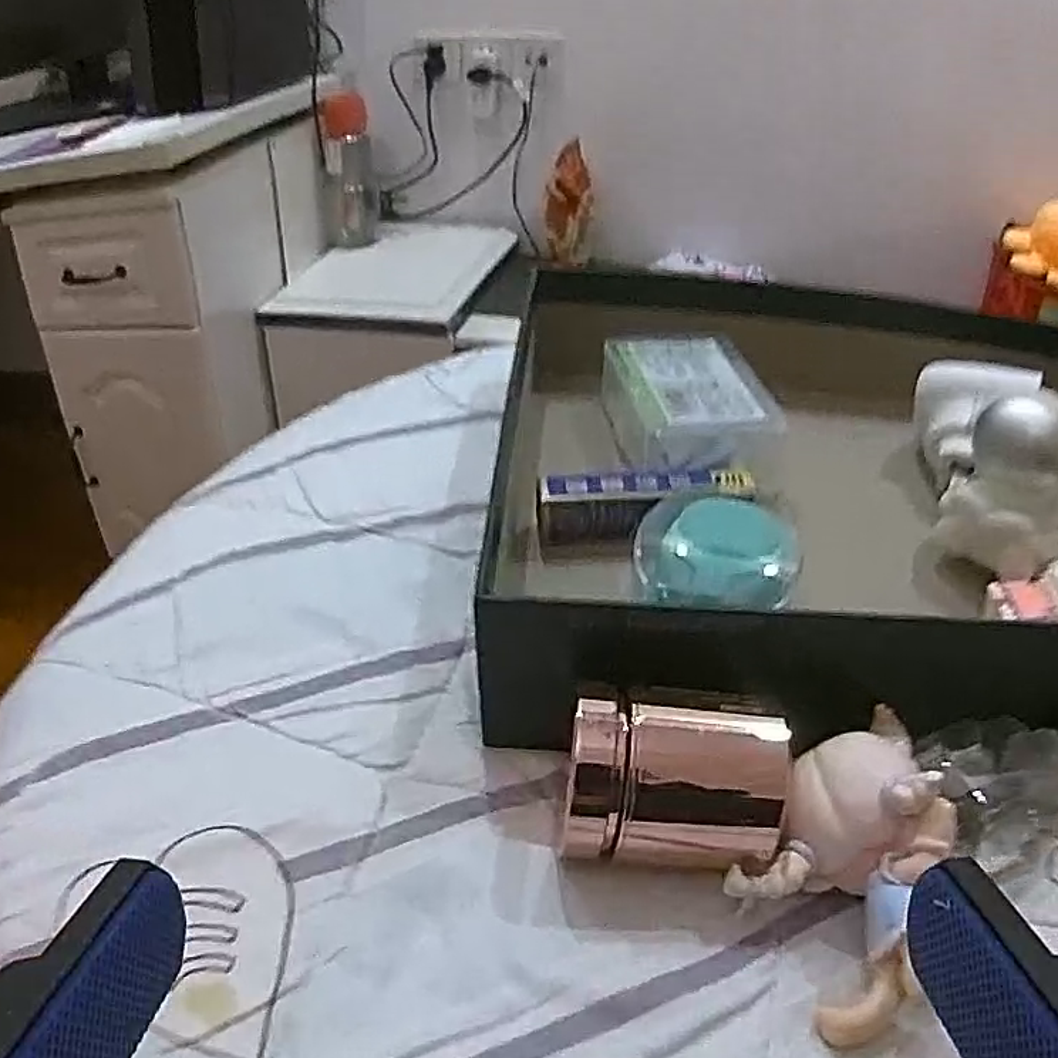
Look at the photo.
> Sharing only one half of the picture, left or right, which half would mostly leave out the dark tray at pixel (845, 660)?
left
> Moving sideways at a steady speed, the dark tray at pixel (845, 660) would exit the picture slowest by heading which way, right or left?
left
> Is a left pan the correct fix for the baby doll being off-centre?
no
